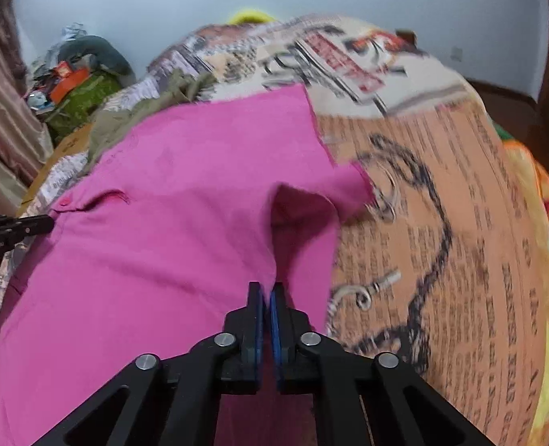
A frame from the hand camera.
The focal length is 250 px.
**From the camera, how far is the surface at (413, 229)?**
Around 162 mm

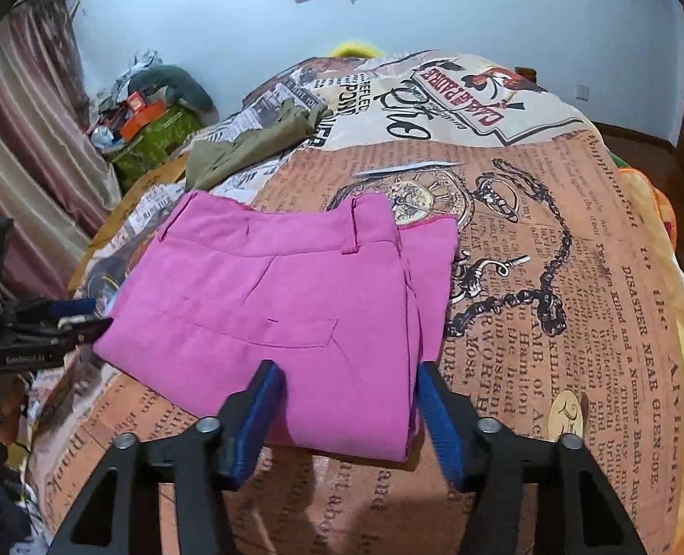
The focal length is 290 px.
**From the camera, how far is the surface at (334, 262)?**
Around 168 mm

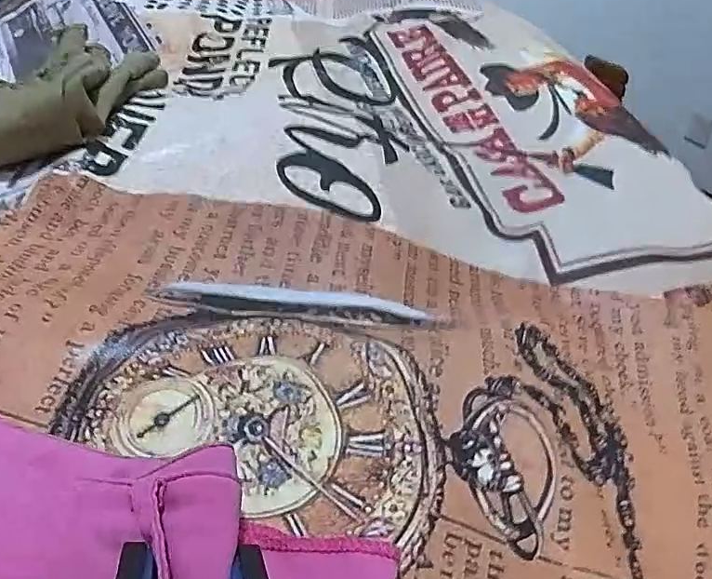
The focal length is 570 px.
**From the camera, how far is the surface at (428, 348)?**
Around 224 mm

